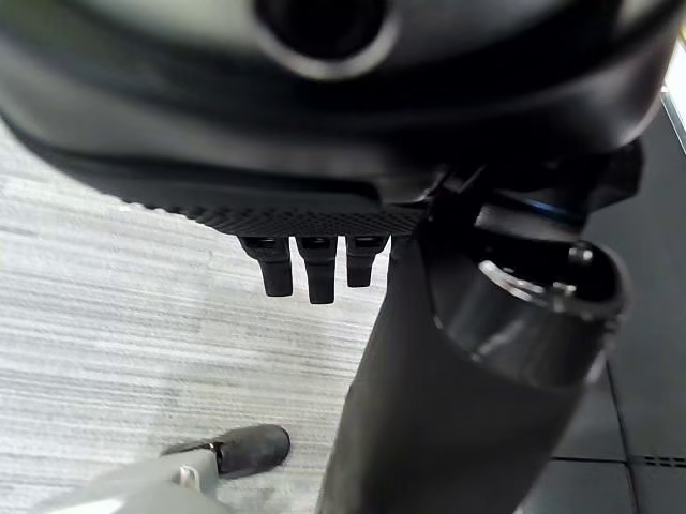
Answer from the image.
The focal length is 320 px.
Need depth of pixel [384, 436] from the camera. Looks like 7.9 cm.
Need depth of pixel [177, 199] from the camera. Looks like 7.1 cm.
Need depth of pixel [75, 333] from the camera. Looks like 53.3 cm.
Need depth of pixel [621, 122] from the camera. Looks like 6.0 cm.
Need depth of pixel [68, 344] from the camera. Looks like 52.5 cm.
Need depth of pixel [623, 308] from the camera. Looks like 6.4 cm.
